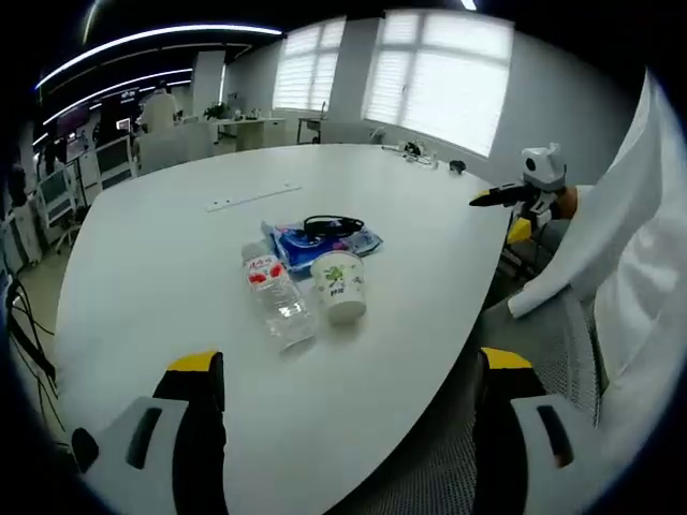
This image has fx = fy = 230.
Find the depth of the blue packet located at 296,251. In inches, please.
Depth: 14.2 in.
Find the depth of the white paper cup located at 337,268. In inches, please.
Depth: 11.6 in.
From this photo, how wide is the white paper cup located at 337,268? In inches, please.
The white paper cup located at 337,268: about 2.4 in.
